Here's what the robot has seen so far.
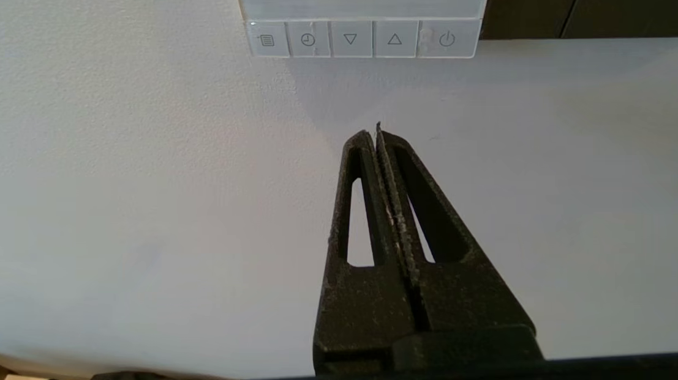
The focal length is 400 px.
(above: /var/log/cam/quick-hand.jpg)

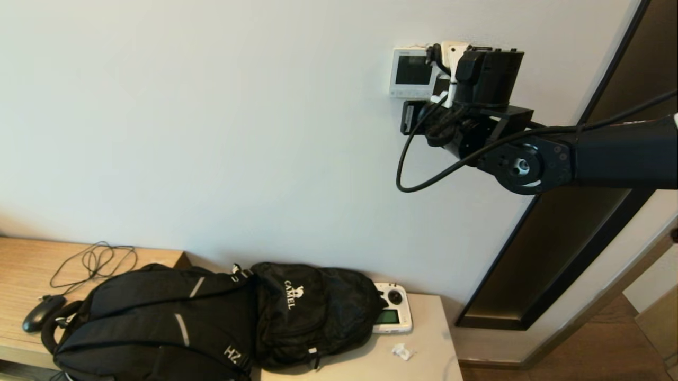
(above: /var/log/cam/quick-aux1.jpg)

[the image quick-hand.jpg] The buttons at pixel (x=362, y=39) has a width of 1.5 cm.
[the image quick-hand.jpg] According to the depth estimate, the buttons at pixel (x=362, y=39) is 14.4 cm from the camera.
